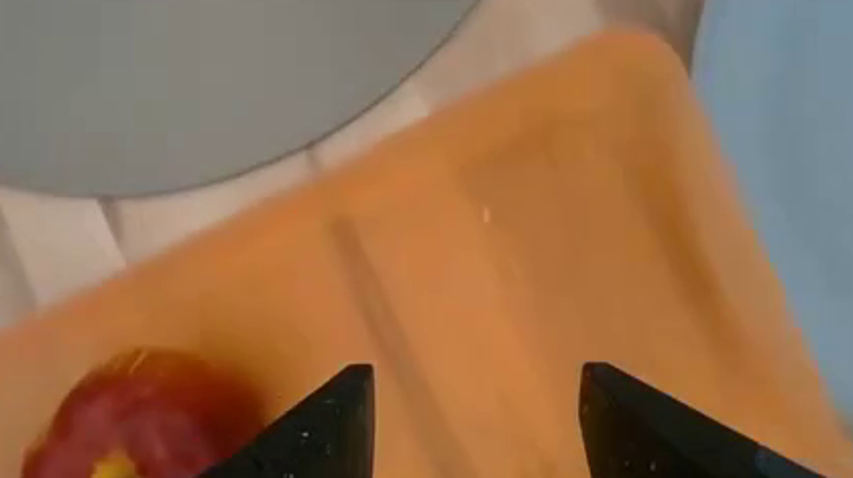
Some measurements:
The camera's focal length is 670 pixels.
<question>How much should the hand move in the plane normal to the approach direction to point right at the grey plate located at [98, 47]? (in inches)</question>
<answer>left 5; up 2</answer>
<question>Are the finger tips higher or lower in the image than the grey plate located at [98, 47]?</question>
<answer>lower</answer>
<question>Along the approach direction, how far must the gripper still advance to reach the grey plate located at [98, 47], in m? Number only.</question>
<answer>0.18</answer>
